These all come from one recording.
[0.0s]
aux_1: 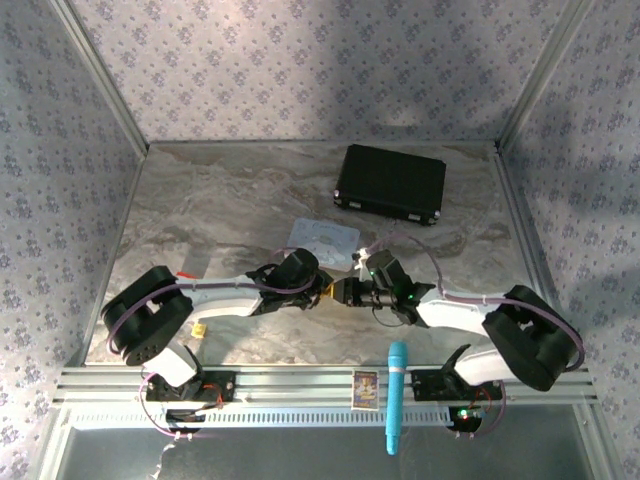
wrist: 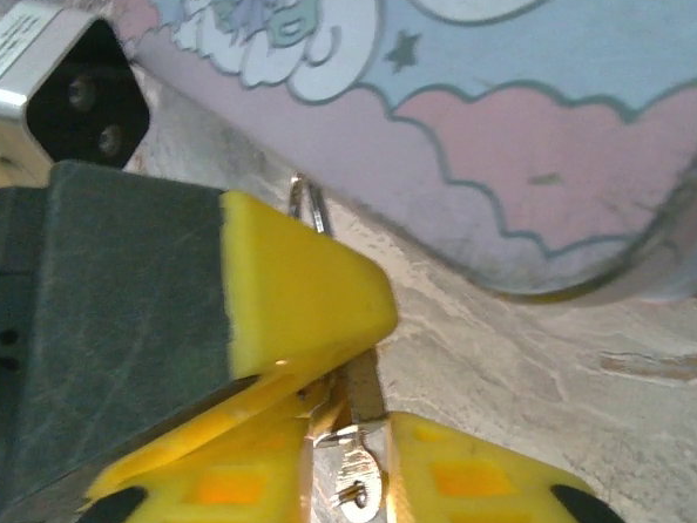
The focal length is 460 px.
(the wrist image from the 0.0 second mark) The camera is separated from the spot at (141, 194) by 3.2in.
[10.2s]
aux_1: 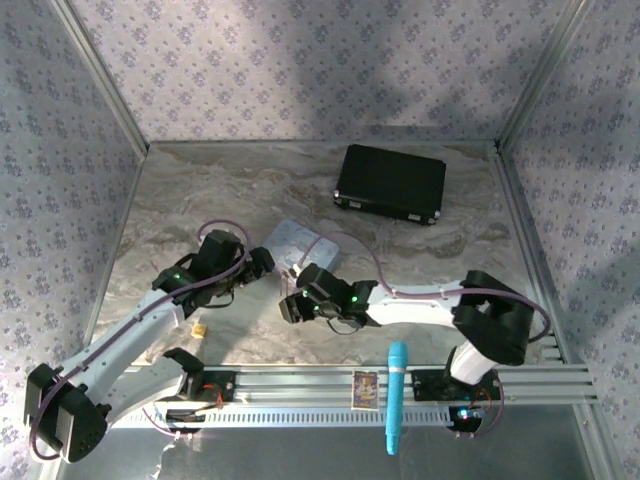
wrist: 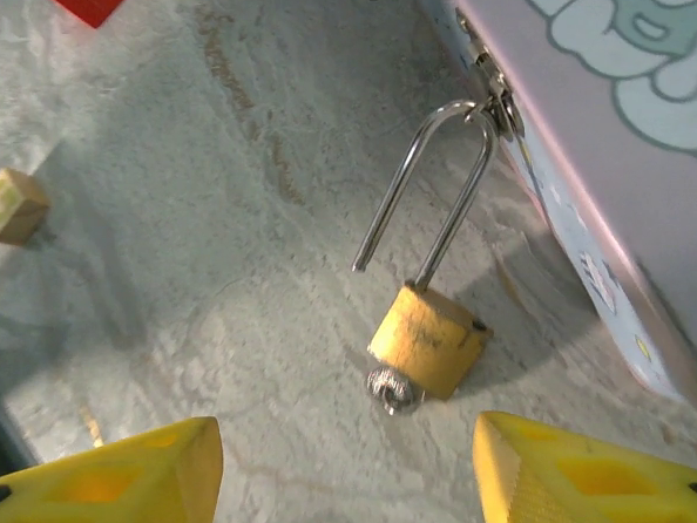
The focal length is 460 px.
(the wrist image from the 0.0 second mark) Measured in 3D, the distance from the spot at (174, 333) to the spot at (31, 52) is 3.5in.
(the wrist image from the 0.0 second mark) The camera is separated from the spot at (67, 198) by 3.1in.
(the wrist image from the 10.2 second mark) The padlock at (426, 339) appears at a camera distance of 5.3in.
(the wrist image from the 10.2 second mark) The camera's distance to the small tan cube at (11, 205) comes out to 9.1in.
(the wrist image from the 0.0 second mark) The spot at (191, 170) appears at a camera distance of 10.2in.
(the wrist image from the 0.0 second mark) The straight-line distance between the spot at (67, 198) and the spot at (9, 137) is 1.9in.
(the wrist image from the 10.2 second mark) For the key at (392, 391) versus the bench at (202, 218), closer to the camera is the key.
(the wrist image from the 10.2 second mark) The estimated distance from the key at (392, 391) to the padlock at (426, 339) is 1.1in.
